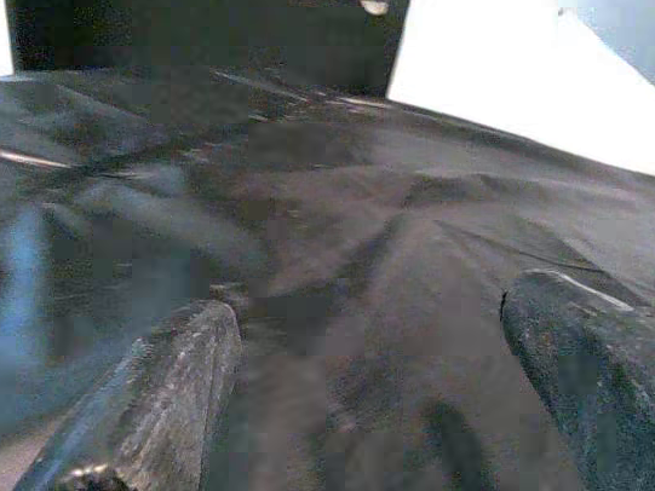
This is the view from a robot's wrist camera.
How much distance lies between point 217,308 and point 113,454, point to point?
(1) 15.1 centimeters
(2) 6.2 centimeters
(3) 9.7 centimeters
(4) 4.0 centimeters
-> 4
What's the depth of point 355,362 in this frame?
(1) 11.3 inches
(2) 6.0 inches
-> 2
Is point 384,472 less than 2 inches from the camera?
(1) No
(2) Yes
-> 1
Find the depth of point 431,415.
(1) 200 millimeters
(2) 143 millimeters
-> 2
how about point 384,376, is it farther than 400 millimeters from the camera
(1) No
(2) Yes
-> 1
